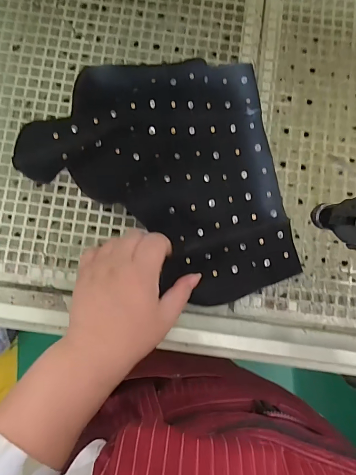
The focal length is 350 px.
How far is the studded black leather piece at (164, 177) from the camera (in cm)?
36.1
